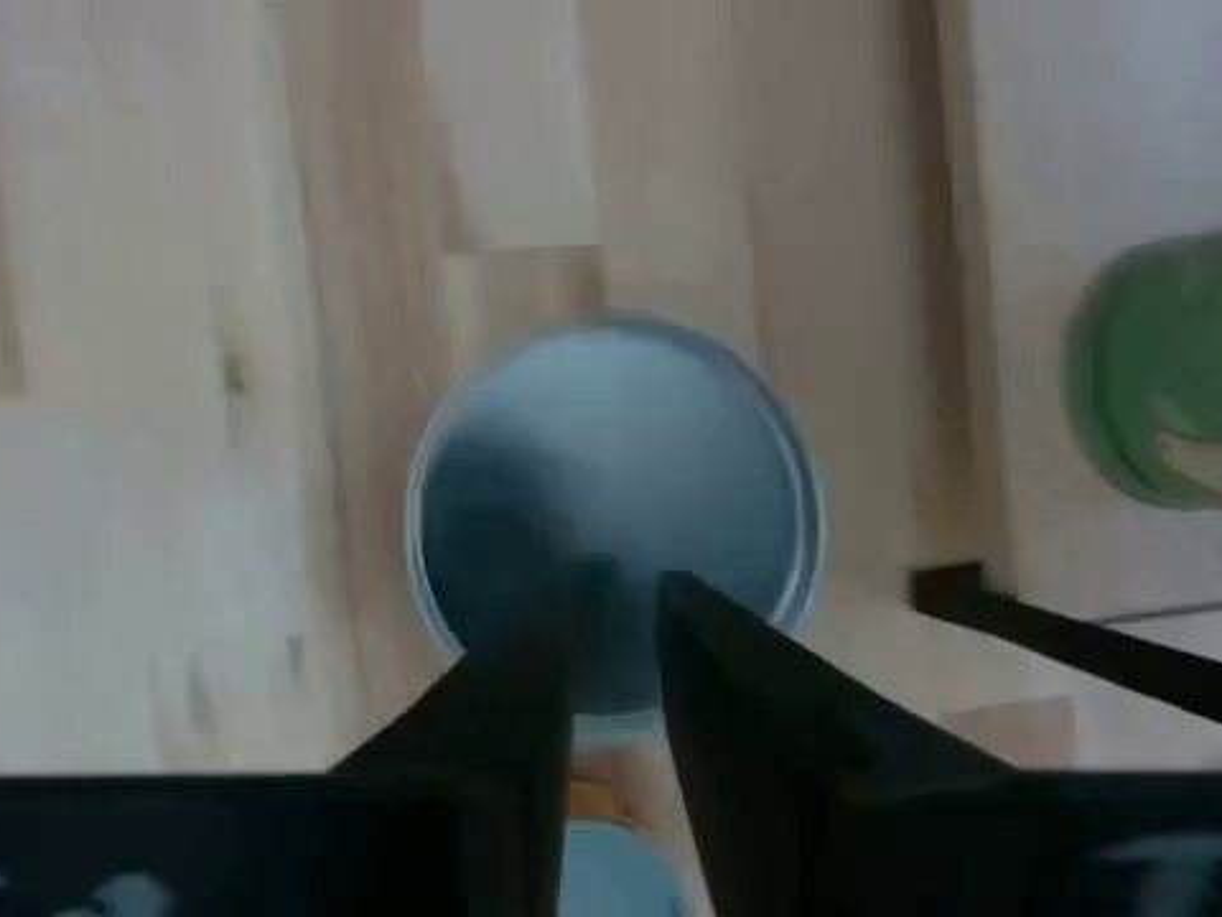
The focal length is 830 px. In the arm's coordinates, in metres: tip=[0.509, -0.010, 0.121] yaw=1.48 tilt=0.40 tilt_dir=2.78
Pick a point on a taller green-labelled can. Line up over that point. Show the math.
Taller green-labelled can: pixel (1205, 334)
Going straight down, the gripper lands at: (592, 595)
Gap right in the picture ~ 0.129 m
Gap up in the picture ~ 0.047 m
Picture right, in the arm's axes = (cos(yaw), sin(yaw)) = (cos(1.48), sin(1.48)) = (0.091, 0.996)
Picture up, in the arm's axes = (-sin(yaw), cos(yaw)) = (-0.996, 0.091)
Move = gap right * picture right + gap up * picture up = 0.129 * (0.091, 0.996) + 0.047 * (-0.996, 0.091) = (-0.035, 0.133) m
New position = tip + move = (0.509, -0.010) + (-0.035, 0.133) = (0.474, 0.123) m
Distance to move = sqrt((-0.035)**2 + 0.133**2) = 0.138 m
Lined up before moving (within 0.02 m)? 0.138 >= 0.02, so no
